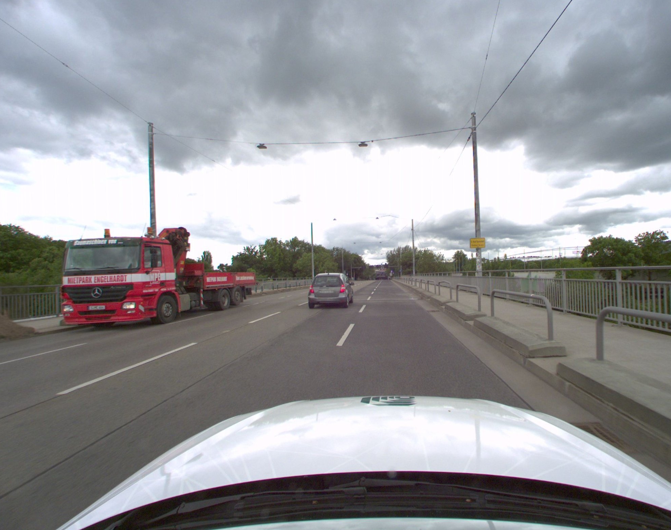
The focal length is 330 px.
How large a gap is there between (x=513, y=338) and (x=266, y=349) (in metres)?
4.72

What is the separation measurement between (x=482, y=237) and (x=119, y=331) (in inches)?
683

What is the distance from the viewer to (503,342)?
581 centimetres

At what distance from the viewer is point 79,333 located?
10950mm

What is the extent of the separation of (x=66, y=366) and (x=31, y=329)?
254 inches

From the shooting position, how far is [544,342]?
4.77 metres

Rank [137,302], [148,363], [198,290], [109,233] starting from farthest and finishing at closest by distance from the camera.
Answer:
1. [198,290]
2. [109,233]
3. [137,302]
4. [148,363]

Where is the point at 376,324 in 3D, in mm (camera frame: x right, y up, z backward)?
(1259, -1726, -9541)

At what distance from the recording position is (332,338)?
773cm

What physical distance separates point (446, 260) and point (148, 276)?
190ft

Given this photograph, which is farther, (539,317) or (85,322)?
(85,322)

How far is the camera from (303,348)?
6.77 meters

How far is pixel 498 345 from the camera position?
5.94 meters

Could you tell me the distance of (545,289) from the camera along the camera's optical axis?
9811 millimetres

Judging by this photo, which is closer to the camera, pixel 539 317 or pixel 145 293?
pixel 539 317

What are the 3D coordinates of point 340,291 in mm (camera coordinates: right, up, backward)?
(299, -1130, -13874)

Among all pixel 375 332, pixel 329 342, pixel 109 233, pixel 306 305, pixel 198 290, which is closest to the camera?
pixel 329 342

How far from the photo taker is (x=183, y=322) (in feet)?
38.9

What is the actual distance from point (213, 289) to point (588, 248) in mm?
73703

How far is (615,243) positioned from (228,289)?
73.4 meters

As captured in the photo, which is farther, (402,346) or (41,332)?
(41,332)

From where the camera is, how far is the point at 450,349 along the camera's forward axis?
6.06 meters

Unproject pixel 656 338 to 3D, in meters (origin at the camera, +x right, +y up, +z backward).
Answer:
(5.80, -1.31, -5.14)
